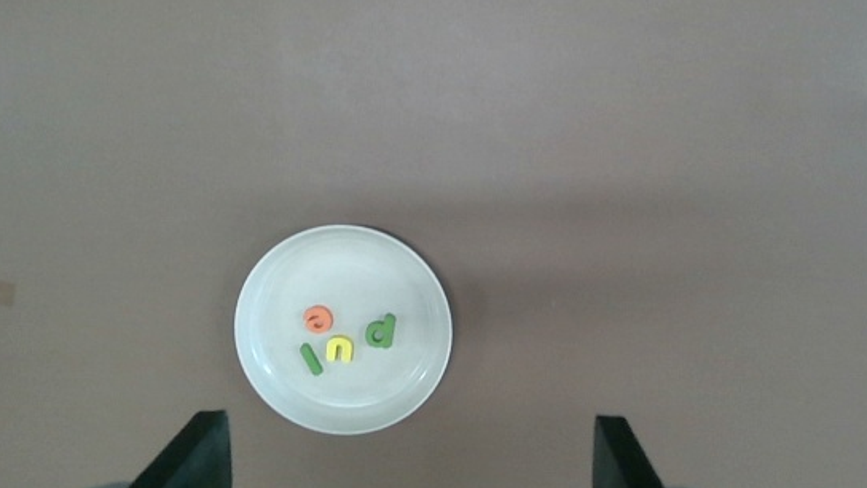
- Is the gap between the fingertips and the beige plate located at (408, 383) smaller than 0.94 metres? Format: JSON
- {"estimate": true}
